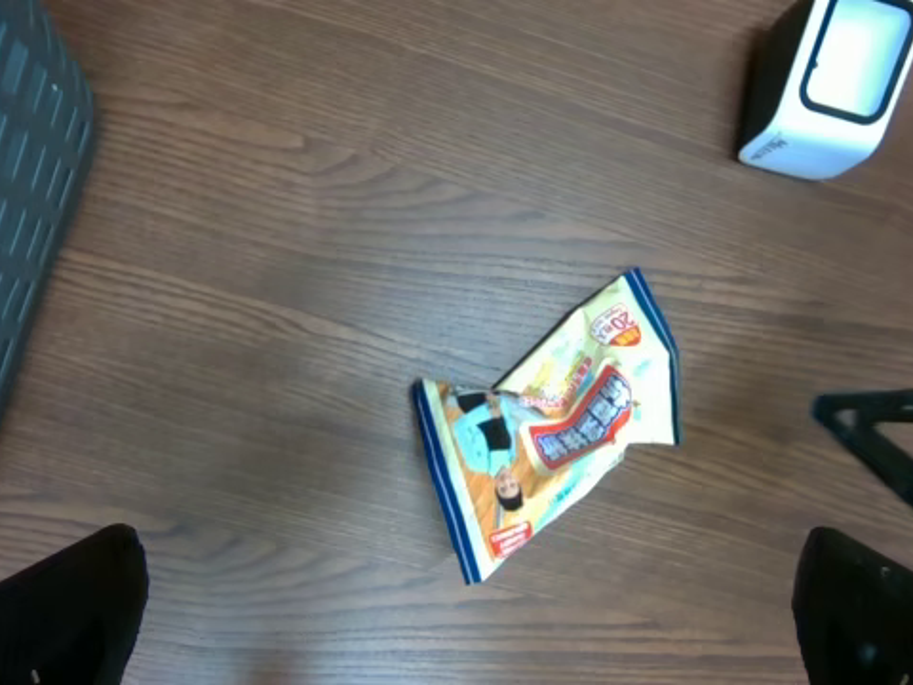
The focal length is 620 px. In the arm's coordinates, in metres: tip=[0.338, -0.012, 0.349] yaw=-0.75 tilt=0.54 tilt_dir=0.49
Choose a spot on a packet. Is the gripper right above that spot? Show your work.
Packet: at (527, 438)
Where the gripper would land: (362, 415)
Error right in the picture ≈ 0.110 m
Error up in the picture ≈ -0.012 m
Picture right, in the arm's axes = (cos(yaw), sin(yaw)) = (cos(-0.75), sin(-0.75)) = (0.732, -0.682)
Picture up, in the arm's axes = (-sin(yaw), cos(yaw)) = (0.682, 0.732)
Move = error right * picture right + error up * picture up = 0.110 * (0.732, -0.682) + (-0.012) * (0.682, 0.732) = (0.072, -0.084) m
New position = tip + move = (0.338, -0.012) + (0.072, -0.084) = (0.410, -0.096) m
Distance to move = sqrt(0.072^2 + (-0.084)^2) = 0.111 m
Lined up (within 0.02 m)? 0.111 >= 0.02, so no
